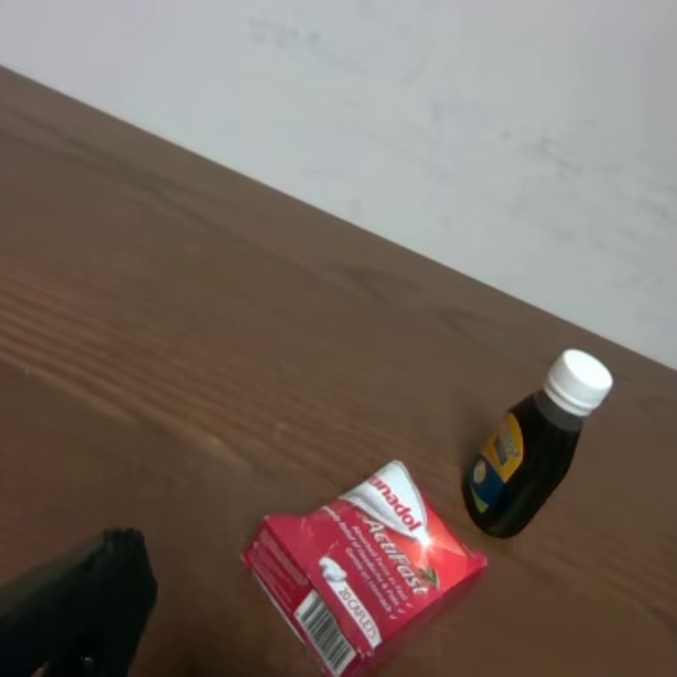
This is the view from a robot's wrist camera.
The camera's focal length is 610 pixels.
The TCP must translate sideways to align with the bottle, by 0.052 metres right.
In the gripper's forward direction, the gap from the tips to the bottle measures 0.191 metres.
